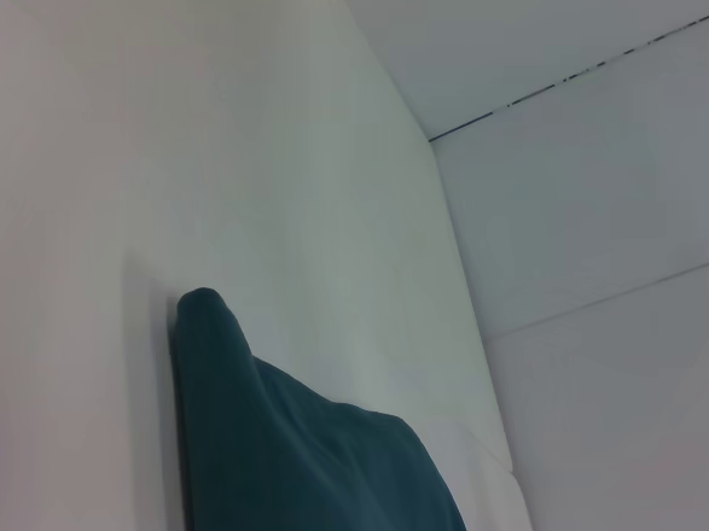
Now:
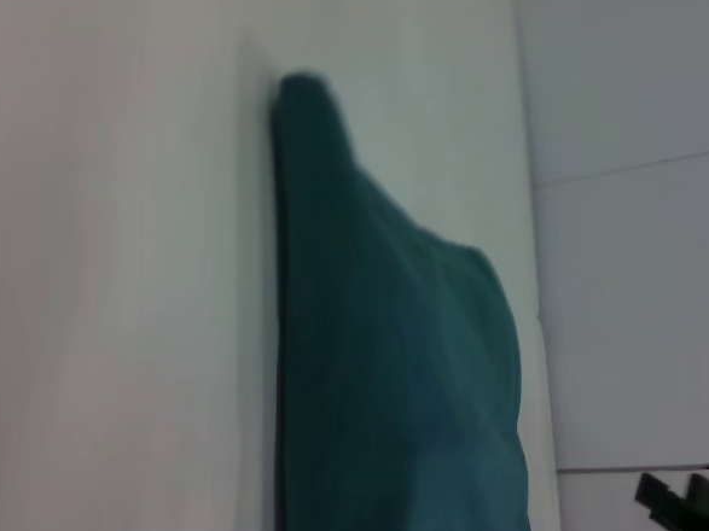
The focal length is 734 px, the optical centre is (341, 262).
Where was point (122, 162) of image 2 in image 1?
[70, 478]
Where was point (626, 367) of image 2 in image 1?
[608, 512]
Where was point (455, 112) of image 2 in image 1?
[392, 300]
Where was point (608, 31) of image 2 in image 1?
[523, 191]
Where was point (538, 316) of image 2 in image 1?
[513, 472]
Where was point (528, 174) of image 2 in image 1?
[477, 330]
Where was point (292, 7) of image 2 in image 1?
[219, 269]
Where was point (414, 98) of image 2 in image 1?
[349, 303]
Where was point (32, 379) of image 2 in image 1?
out of view
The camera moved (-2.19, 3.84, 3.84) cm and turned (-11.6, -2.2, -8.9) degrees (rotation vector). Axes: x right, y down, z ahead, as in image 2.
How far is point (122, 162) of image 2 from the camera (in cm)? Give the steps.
In image 1: (70, 478)
Lens distortion: small
Corrected for the turn = (70, 478) rotated by (11.6, 2.2, 8.9) degrees = (92, 283)
Disparity in y = 283 − 162 = 121 px
Pixels from centre = 283 − 262 = 21 px
Depth = (focal length × move down − pixels from centre × move ahead) ÷ disparity = (734 × 3.84 − 21 × 3.84) ÷ 121 = (2818.56 − 80.64) ÷ 121 = 2737.92 ÷ 121 = 22.6 cm
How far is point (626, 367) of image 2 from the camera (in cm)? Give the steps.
In image 1: (608, 512)
Lens distortion: small
Corrected for the turn = (608, 512) rotated by (11.6, 2.2, 8.9) degrees = (596, 396)
Disparity in x = 596 − 626 = -30 px
Pixels from centre = 596 − 341 = 255 px
Depth = (focal length × move right − pixels from centre × move ahead) ÷ disparity = (734 × (-2.19) − 255 × 3.84) ÷ (-30) = (-1607.46 − 979.2) ÷ (-30) = -2586.66 ÷ (-30) = 86.2 cm
